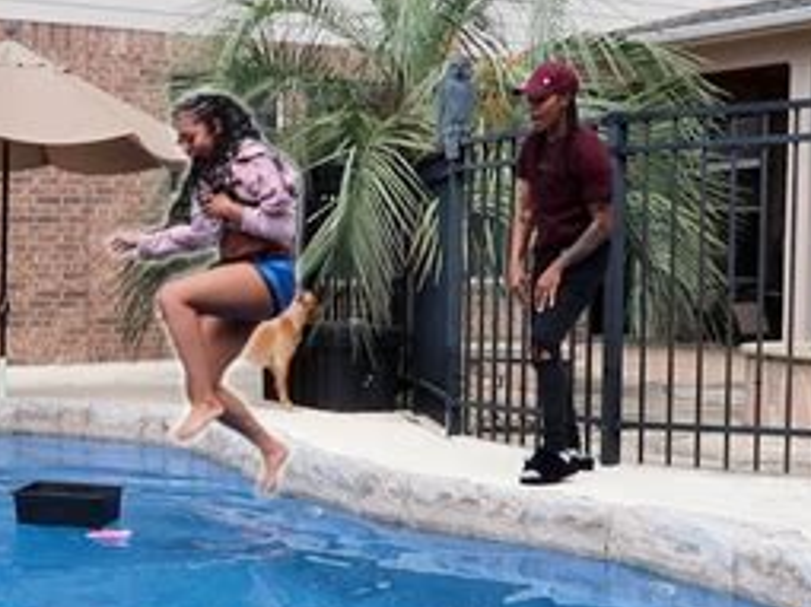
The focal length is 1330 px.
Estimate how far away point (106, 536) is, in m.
6.027
